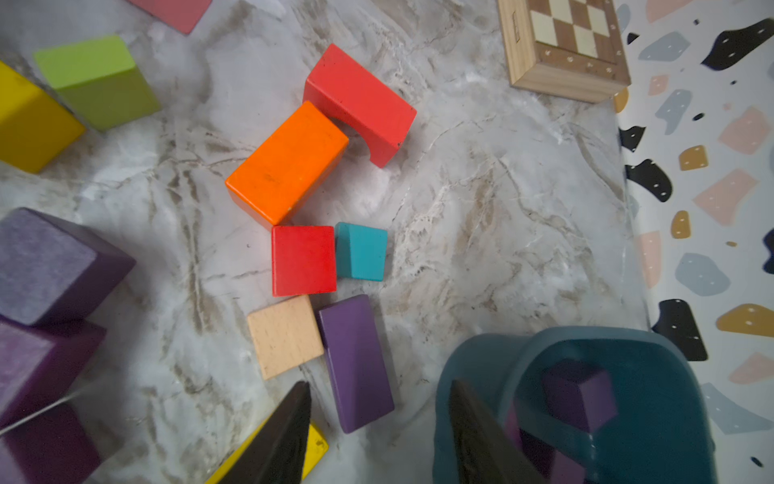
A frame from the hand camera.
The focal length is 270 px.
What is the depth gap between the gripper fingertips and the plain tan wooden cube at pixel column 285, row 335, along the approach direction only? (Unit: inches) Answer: Looks like 1.3 inches.
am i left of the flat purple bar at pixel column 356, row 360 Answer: No.
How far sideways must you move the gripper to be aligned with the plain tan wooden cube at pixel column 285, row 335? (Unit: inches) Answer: I'd say 1.8 inches to the left.
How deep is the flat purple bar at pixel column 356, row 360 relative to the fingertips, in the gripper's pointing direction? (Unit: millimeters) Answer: I'd say 41 millimeters.
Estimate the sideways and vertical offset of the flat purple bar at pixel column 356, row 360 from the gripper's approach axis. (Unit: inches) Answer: It's 0.6 inches to the left and 1.2 inches down in the gripper's frame.
